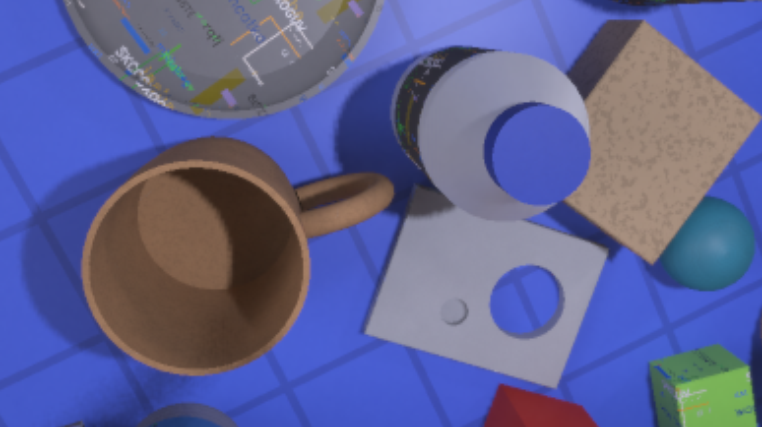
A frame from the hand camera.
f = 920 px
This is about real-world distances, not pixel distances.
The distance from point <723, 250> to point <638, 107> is 7.4 centimeters.
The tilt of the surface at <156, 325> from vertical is 1°.
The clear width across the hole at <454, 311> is 1.3 centimeters.
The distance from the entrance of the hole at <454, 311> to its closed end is 0.5 centimeters.
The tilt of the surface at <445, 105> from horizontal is 61°.
